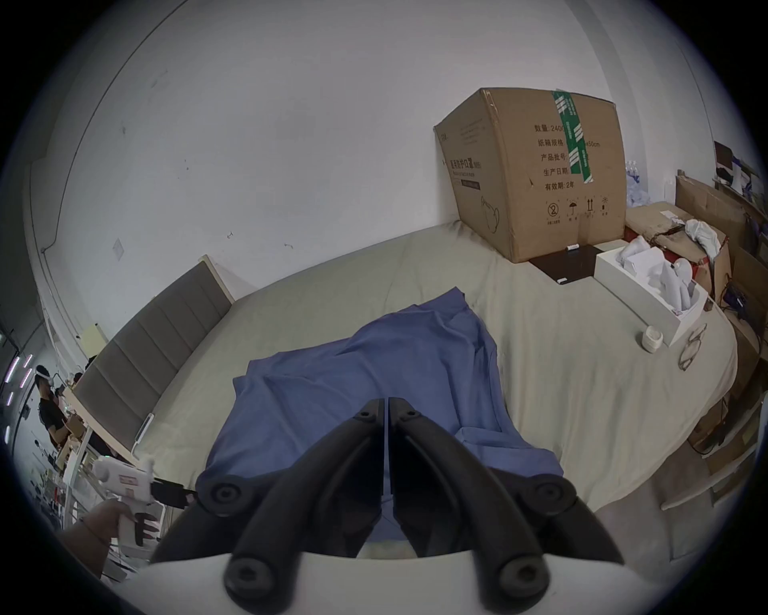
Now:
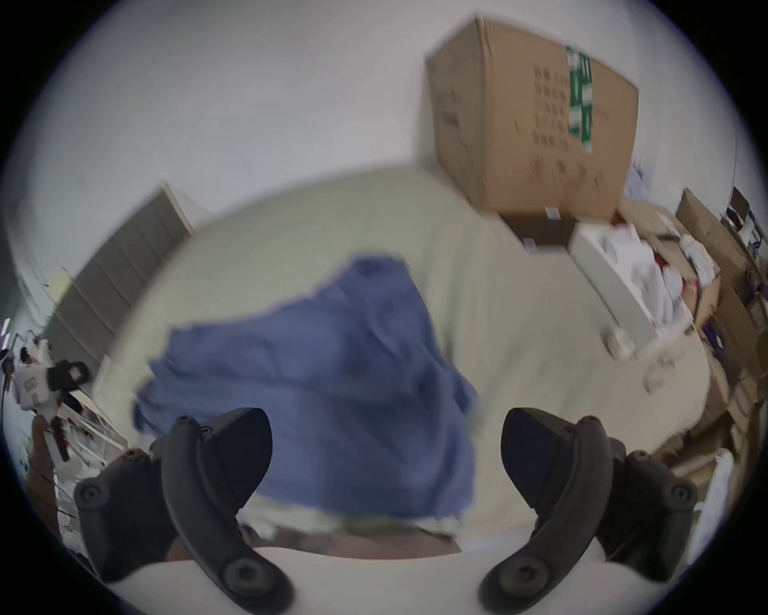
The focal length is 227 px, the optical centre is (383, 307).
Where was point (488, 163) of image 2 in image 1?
[513, 218]
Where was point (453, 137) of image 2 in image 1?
[475, 198]
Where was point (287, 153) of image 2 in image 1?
[325, 228]
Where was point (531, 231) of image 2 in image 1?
[559, 269]
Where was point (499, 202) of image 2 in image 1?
[528, 252]
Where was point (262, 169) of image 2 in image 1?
[303, 244]
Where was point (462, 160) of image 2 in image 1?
[488, 219]
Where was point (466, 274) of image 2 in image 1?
[517, 318]
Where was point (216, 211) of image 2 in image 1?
[260, 284]
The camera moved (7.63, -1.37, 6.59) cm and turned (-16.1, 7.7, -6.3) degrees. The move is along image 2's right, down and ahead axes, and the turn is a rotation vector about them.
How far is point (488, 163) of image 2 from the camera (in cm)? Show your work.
In image 1: (513, 218)
Lens distortion: too large to triangulate
Depth ≈ 41.9 cm
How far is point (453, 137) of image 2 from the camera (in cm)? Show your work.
In image 1: (475, 198)
Lens distortion: too large to triangulate
Depth ≈ 58.2 cm
